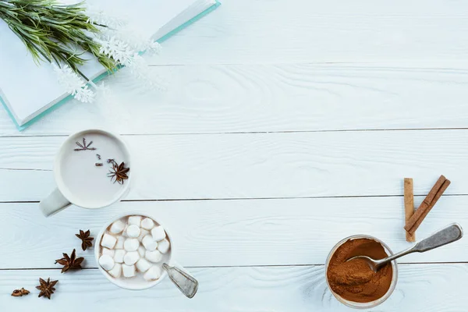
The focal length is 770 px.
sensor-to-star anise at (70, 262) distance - 0.899m
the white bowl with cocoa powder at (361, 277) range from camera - 0.871m
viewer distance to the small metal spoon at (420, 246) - 0.836m
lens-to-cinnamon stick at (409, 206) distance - 0.907m
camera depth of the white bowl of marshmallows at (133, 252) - 0.857m
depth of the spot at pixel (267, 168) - 0.910m
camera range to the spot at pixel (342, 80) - 0.911m
